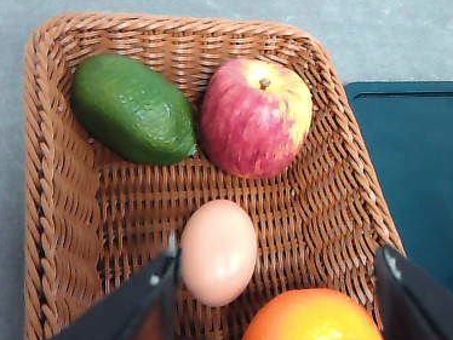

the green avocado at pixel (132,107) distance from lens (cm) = 32.2
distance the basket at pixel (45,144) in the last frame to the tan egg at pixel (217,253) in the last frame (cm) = 10.7
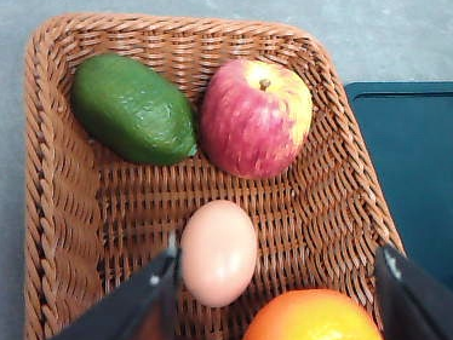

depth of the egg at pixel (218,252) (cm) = 29.9
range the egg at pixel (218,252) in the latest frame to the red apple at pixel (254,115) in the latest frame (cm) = 8.1
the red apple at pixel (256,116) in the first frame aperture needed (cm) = 6.9
